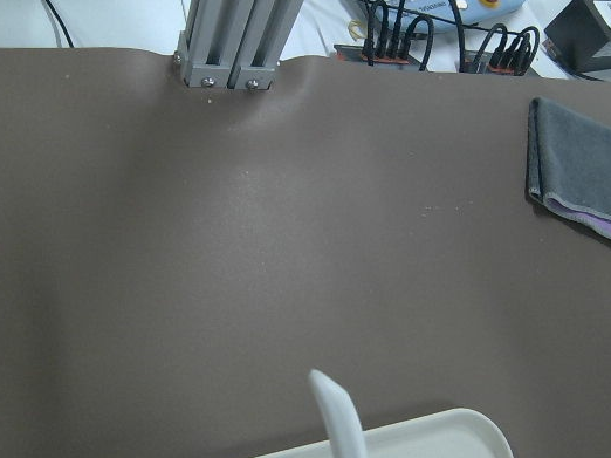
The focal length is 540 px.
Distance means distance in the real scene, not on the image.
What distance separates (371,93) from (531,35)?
13.19 inches

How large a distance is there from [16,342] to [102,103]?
16.3 cm

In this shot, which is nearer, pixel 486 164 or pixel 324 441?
pixel 324 441

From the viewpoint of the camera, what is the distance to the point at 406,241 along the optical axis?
0.41 metres

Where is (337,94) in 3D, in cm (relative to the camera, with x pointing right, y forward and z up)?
(2.6, 44.4, 10.9)

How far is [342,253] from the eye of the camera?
383 millimetres

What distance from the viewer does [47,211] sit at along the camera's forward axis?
326mm

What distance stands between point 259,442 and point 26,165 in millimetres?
214

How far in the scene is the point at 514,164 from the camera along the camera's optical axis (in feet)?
1.59

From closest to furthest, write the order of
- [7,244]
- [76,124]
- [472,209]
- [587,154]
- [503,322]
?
[7,244] → [76,124] → [503,322] → [472,209] → [587,154]

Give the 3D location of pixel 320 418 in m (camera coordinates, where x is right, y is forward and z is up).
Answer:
(0.009, 0.328, -0.115)

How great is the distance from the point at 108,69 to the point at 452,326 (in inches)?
11.80

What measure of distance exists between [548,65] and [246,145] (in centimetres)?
54.0

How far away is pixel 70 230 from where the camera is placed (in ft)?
1.07

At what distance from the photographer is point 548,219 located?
0.47m

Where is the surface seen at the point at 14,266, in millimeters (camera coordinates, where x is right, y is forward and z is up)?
(-161, 307, -21)

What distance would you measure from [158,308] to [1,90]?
6.68 inches

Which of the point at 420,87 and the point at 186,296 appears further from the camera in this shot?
the point at 420,87

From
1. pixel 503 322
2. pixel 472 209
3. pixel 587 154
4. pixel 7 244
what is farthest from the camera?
pixel 587 154

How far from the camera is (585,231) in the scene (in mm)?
479

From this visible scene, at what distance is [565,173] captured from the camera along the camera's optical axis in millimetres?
485

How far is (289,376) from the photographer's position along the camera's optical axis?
0.33 metres

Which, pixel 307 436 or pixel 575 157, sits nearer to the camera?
pixel 307 436
